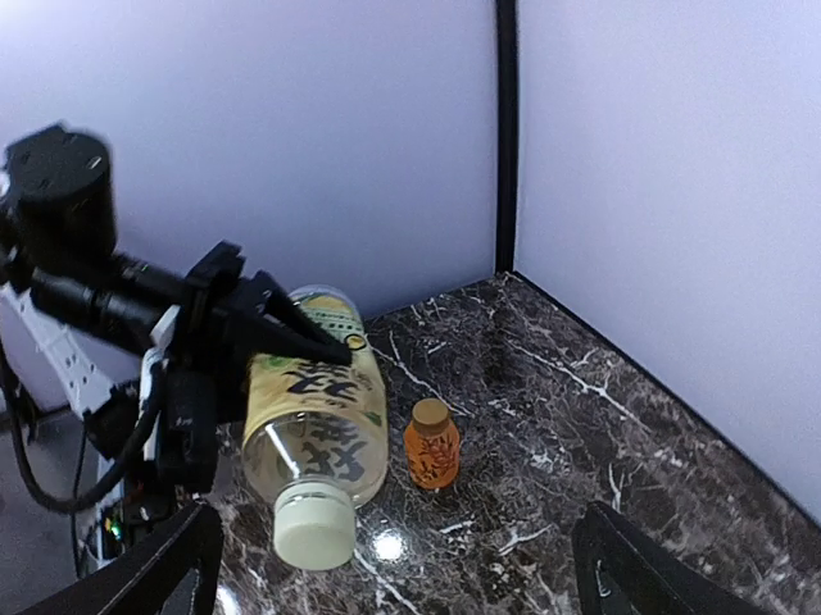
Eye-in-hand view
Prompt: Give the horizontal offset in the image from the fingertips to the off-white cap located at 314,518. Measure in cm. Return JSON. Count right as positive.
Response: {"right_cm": -3.0}

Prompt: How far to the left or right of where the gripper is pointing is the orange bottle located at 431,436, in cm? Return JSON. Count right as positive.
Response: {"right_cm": 3.4}

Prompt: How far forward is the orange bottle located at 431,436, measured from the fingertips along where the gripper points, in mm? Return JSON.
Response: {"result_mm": 293}

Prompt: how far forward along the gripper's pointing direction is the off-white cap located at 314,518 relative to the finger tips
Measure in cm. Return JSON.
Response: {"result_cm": 3.4}

